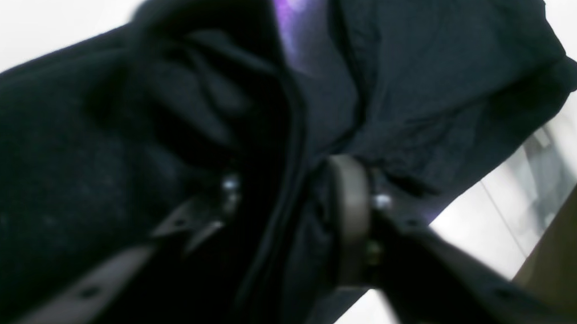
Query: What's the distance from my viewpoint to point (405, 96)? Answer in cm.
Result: 16.4 cm
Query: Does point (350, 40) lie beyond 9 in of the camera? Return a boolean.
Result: False
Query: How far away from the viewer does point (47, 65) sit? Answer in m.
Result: 0.115 m
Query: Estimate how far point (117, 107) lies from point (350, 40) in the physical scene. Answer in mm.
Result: 111 mm
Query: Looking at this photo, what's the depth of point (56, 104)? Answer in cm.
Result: 10.7 cm
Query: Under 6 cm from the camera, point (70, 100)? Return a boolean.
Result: False
